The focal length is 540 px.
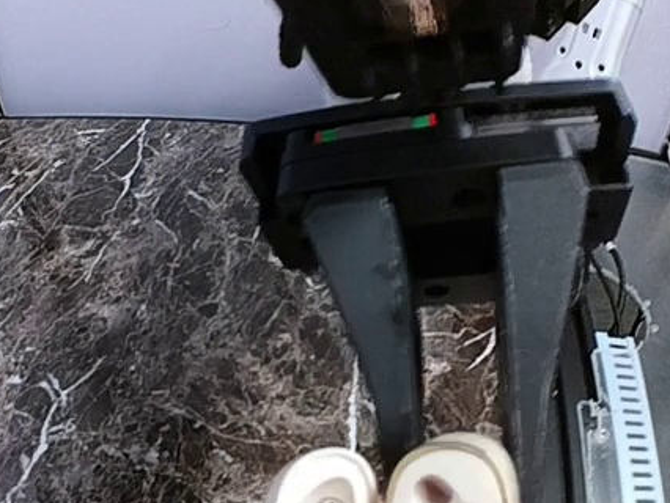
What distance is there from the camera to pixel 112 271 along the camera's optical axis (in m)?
0.45

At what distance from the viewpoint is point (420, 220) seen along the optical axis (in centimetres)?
13.0

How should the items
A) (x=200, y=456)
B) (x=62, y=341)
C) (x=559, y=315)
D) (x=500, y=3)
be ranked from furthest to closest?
1. (x=62, y=341)
2. (x=200, y=456)
3. (x=559, y=315)
4. (x=500, y=3)

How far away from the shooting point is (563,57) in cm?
38.3

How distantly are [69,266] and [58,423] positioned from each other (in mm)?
166

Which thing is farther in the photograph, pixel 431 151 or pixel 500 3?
pixel 431 151

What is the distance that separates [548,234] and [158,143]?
0.57 m

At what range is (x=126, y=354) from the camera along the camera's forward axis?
1.280ft

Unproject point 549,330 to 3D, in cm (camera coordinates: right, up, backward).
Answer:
(4.4, -1.5, -10.3)

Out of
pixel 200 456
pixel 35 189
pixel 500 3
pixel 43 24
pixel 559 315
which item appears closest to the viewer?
pixel 500 3

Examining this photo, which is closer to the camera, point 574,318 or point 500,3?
point 500,3

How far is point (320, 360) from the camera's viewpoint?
39.9cm

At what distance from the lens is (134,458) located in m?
0.33

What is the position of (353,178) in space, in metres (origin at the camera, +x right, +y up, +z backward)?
(0.004, 0.016, -0.120)

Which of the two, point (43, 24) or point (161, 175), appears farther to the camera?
point (43, 24)

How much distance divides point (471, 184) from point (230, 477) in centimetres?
28.0

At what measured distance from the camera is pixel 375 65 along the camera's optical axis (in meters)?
0.08

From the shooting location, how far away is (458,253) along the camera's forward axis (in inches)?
5.99

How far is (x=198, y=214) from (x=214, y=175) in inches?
2.61

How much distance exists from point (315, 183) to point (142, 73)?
0.67 metres

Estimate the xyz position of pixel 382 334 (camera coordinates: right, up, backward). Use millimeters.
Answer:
(10, -17, -110)

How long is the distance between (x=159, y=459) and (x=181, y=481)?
2.3 centimetres

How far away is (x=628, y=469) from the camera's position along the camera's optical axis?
33.7 centimetres
